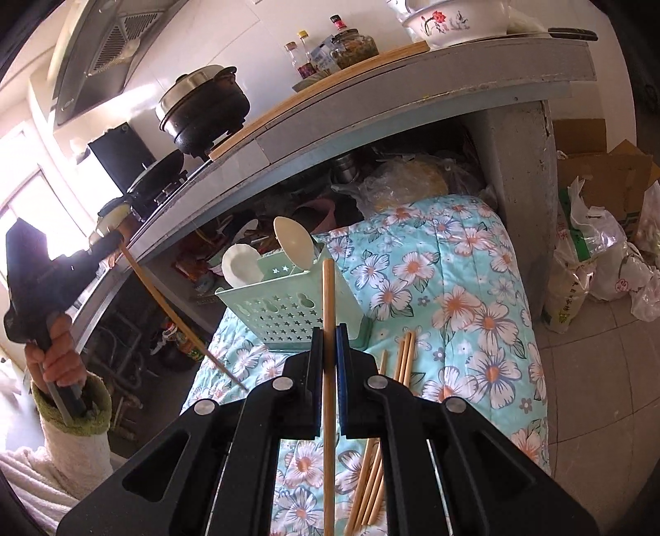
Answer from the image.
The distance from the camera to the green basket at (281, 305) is 313 mm.
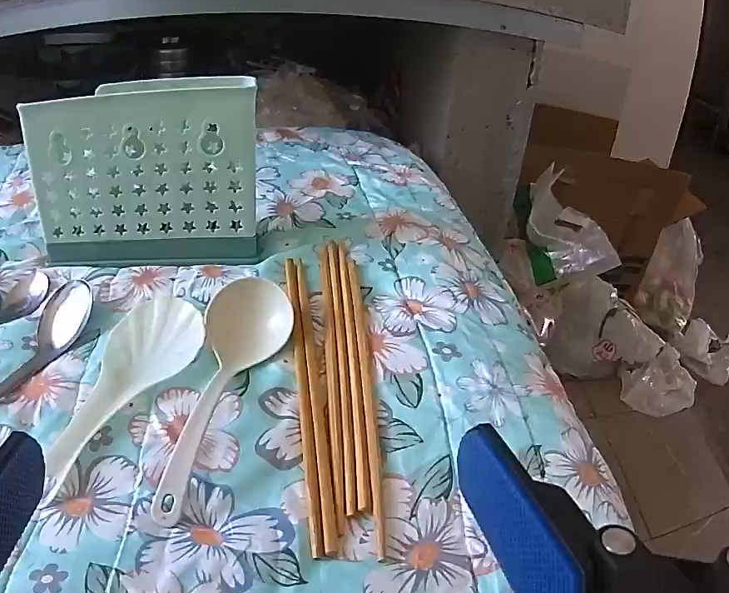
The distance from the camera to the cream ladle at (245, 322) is 325 mm.
